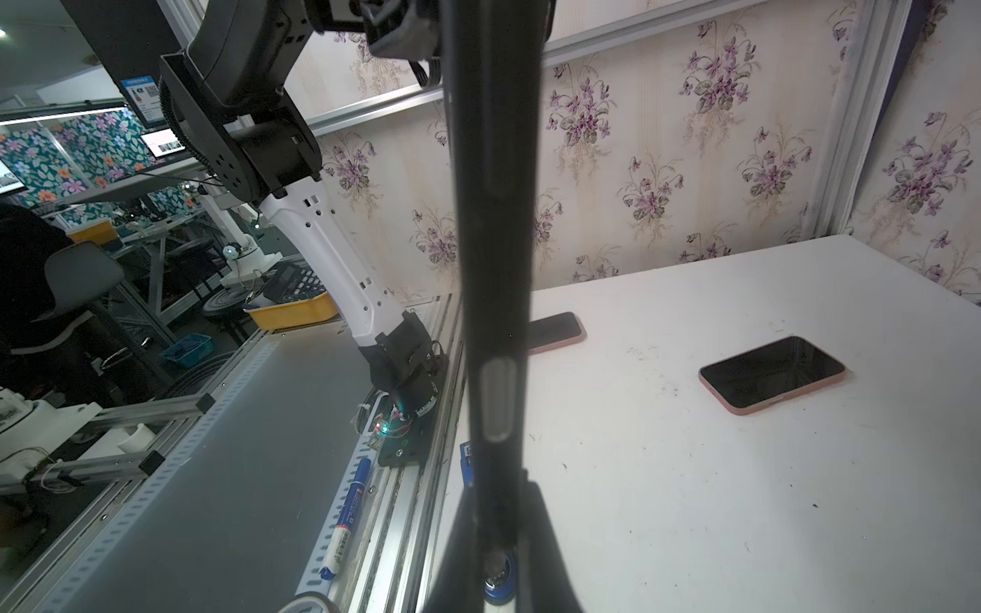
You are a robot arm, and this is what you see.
- Is the pink-cased phone at 772,374's width under 5 cm?
- no
- The pink-cased phone at 772,374 — how long is it?
- 15.4 cm
- distance camera the pink-cased phone at 772,374
- 43.1 cm
